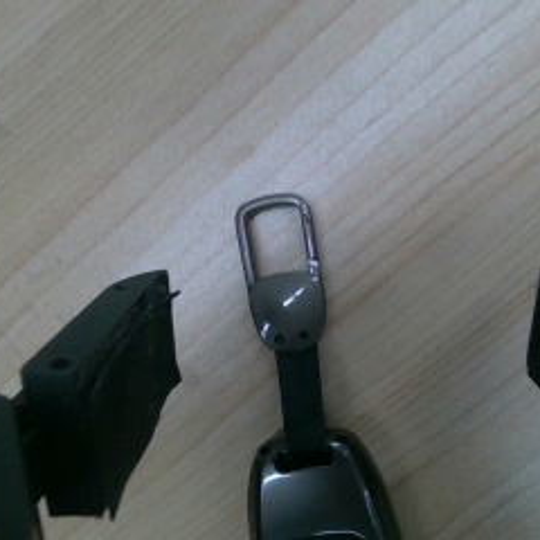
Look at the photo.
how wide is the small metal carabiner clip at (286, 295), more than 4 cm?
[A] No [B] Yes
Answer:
[A]
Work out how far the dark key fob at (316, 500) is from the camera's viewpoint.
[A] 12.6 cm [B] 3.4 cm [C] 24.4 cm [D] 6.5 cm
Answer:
[A]
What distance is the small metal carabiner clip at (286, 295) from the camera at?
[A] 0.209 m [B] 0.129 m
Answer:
[B]
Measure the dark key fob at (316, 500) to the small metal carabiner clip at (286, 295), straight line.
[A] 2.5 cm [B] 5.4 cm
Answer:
[B]
